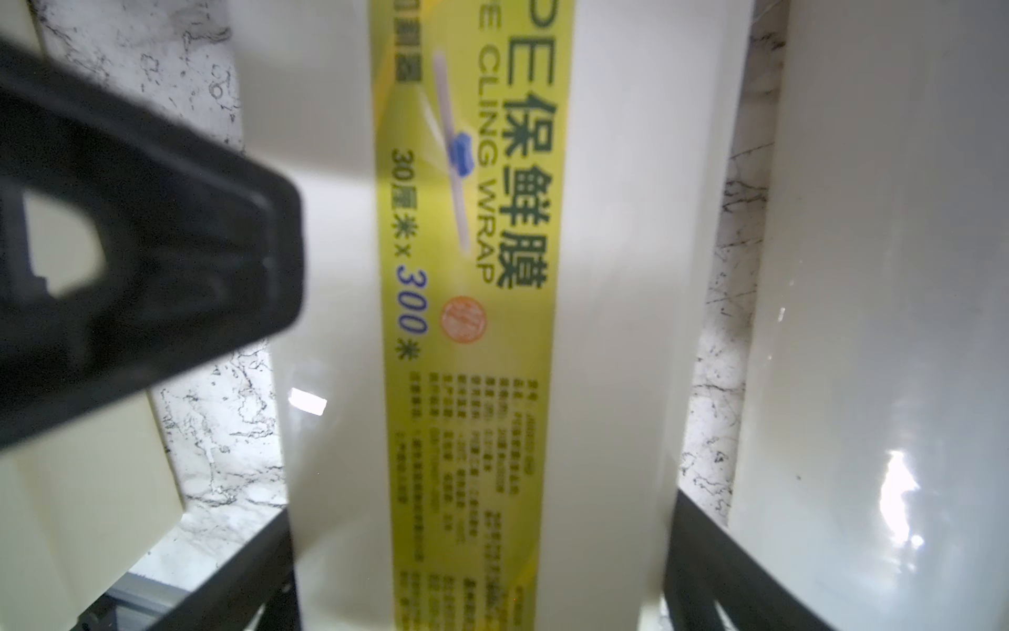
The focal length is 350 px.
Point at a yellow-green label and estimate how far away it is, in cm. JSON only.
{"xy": [471, 62], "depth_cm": 5.4}
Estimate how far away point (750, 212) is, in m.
0.135
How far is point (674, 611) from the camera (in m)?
0.079
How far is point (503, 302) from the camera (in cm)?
6.2
